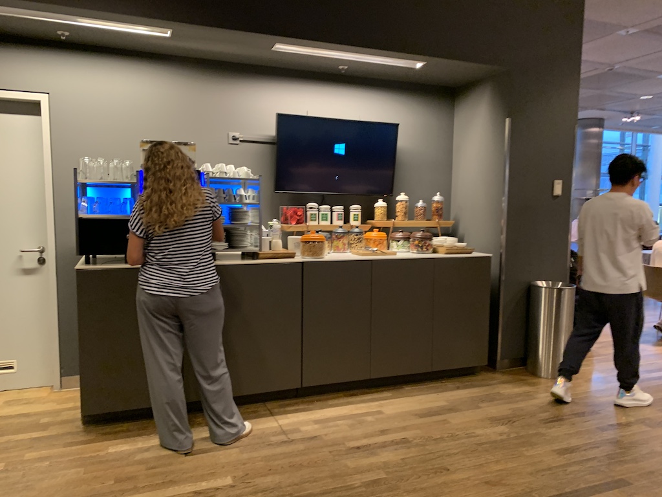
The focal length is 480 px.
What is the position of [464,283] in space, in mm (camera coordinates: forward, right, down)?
(3592, 990, 261)

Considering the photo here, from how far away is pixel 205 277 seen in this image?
8.23 feet

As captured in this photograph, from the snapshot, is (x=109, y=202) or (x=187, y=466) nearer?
(x=187, y=466)

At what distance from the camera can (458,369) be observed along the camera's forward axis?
12.3ft

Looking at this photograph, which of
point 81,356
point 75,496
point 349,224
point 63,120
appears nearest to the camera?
point 75,496

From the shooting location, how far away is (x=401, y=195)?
3932mm

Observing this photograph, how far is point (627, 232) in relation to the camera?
9.91 ft

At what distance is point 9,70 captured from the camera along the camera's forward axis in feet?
10.1

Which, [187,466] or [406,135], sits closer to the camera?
[187,466]

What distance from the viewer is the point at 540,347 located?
370cm

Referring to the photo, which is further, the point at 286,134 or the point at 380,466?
the point at 286,134

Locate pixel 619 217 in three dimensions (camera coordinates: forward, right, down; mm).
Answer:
(3023, 1798, -196)

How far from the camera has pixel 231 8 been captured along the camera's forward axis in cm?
287

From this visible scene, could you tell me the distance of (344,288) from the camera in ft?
10.7

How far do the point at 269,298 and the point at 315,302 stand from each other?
31cm

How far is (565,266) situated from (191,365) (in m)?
3.04

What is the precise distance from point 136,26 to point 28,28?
678 millimetres

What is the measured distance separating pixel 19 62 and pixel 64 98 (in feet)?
1.05

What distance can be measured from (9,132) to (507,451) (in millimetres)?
3629

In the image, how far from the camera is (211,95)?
137 inches

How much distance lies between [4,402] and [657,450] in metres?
3.86

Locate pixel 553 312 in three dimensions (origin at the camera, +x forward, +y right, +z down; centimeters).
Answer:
(368, 169, 49)

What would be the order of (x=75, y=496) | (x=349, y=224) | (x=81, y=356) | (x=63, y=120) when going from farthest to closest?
(x=349, y=224)
(x=63, y=120)
(x=81, y=356)
(x=75, y=496)
